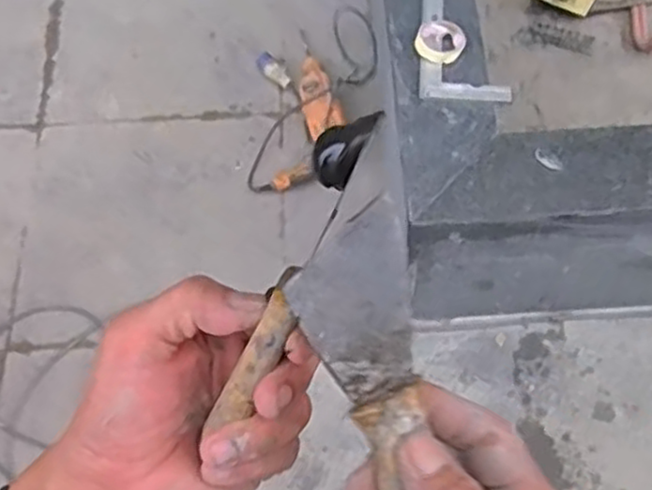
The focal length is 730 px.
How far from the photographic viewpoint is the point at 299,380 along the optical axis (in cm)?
32.1

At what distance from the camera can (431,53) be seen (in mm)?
1415

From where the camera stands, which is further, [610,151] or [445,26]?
[445,26]

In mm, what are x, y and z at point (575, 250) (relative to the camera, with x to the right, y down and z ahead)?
(474, 10, 1356)

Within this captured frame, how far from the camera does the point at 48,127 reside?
78.57 inches

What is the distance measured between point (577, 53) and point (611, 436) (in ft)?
4.281

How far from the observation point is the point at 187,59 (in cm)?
208.4

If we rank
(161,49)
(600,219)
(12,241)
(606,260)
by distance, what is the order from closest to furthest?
(600,219) → (606,260) → (12,241) → (161,49)

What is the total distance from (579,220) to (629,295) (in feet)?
1.480

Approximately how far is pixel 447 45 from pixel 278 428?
1.228 meters

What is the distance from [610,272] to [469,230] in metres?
0.407

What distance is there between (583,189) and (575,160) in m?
0.074

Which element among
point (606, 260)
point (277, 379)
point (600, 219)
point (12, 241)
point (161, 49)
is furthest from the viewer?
point (161, 49)

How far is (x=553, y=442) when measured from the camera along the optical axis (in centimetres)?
147.6

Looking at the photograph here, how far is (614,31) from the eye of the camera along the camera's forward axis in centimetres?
228.7

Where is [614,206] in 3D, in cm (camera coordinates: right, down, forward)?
(49.7, -6.7, 123.6)

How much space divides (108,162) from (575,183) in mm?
1204

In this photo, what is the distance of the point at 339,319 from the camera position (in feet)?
0.900

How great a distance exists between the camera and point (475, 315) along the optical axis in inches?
63.20

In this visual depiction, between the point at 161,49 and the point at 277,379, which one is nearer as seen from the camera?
the point at 277,379

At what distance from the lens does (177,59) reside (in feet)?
6.860

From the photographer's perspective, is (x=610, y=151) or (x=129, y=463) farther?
(x=610, y=151)

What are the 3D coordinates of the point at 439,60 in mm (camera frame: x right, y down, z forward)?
(217, -348, 1405)
